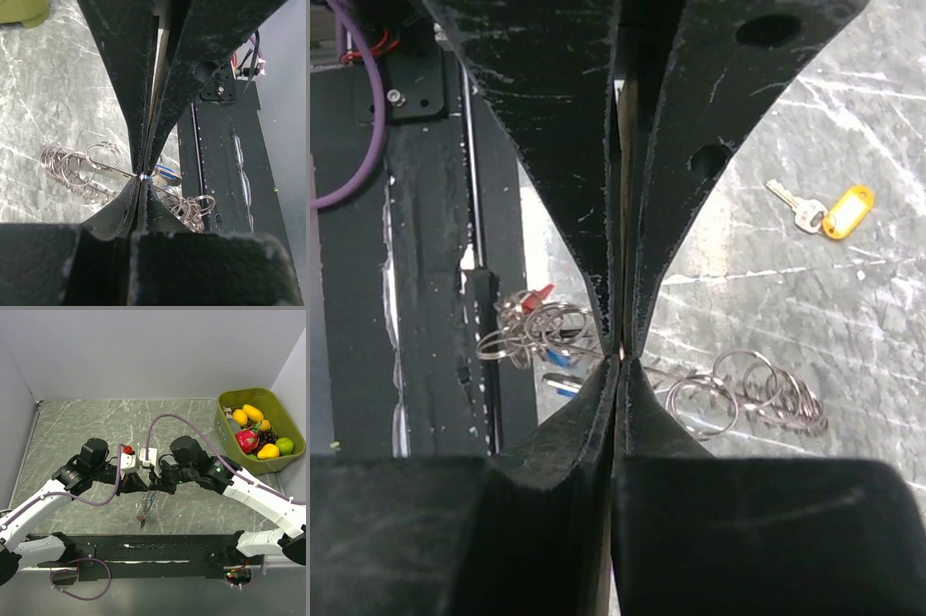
**How far apart are point (504, 257) and the yellow tag at (837, 212) in real space, point to point in centimeters?**
26 cm

**Compare the depth of point (365, 546) and point (880, 216). Which is farther?**
point (880, 216)

**What's the straight distance from point (880, 216) over to point (625, 333) in centimeters?**
32 cm

